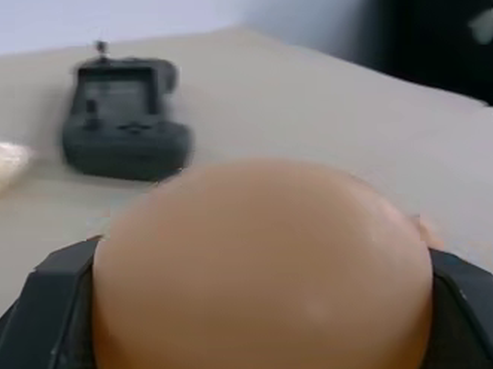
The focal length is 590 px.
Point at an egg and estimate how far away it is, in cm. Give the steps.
Position in the image: (262, 284)
Opposite edges: (94, 300), (431, 300)
Size in the image = 431 − 94 = 337 px
True size ≈ 4.6 cm
Depth = focal length × true size / size in the image = 590 × 4.6 / 337 = 8.1 cm
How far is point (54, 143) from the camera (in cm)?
47.1
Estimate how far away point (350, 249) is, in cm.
7.9
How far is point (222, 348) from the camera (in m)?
0.075
